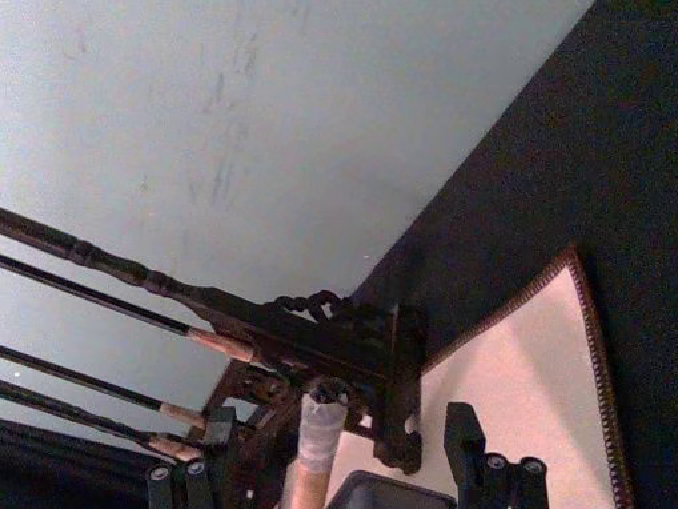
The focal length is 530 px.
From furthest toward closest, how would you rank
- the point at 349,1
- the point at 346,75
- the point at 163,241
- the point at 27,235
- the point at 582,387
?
the point at 163,241 → the point at 346,75 → the point at 349,1 → the point at 27,235 → the point at 582,387

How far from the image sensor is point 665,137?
201mm

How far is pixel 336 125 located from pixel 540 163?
0.155 m

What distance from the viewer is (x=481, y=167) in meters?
0.345

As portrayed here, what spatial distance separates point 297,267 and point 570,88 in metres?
0.305

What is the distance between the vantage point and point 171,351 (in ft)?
2.286

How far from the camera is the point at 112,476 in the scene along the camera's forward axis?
3.400 feet

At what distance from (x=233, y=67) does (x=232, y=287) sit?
0.866 ft

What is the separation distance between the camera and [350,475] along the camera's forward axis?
8.80 inches

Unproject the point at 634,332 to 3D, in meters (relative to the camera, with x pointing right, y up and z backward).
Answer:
(0.101, -0.027, -0.182)

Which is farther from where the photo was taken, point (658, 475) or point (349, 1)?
point (349, 1)

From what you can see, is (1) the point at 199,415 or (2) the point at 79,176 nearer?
(1) the point at 199,415

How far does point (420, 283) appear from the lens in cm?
37.5

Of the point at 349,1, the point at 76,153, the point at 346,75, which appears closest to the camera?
the point at 349,1

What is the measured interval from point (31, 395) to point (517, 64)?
0.444 metres

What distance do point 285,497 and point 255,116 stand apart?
0.340 metres

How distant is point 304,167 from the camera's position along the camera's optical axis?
1.367 ft

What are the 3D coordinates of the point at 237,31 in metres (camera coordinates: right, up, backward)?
(-0.065, 0.144, -0.335)

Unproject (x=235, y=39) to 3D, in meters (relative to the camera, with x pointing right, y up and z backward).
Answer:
(-0.068, 0.141, -0.339)

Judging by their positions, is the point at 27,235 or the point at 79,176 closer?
the point at 27,235

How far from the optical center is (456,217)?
0.357 meters

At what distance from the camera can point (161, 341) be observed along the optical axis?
2.230ft

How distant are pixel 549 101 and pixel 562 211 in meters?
0.081
